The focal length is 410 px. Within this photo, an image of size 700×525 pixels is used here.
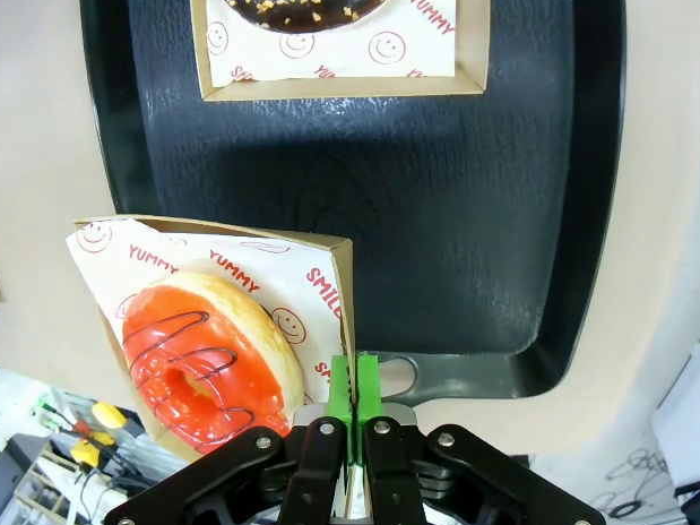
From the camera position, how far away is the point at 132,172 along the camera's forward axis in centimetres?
22.9

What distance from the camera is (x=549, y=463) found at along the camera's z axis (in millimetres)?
1551

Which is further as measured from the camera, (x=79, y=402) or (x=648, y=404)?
(x=648, y=404)

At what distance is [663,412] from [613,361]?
163.6 centimetres

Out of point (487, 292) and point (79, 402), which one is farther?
point (79, 402)

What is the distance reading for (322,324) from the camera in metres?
0.146

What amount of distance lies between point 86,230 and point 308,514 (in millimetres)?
142

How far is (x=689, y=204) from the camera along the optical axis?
0.634 ft

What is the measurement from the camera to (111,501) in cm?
76.1

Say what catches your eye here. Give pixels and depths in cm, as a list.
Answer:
- black tray (437, 215): 22.4 cm
- red donut (209, 358): 13.9 cm

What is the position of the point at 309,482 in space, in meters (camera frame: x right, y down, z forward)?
(-0.009, 0.047, 0.079)

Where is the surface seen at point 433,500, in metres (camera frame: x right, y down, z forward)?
(0.022, 0.063, 0.095)

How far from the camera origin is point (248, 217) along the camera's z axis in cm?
24.4

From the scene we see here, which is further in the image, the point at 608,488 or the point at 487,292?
the point at 608,488

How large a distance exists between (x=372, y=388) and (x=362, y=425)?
0.046ft

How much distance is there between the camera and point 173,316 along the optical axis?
0.456 ft

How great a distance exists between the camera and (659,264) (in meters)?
0.216

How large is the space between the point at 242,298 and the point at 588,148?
0.180m
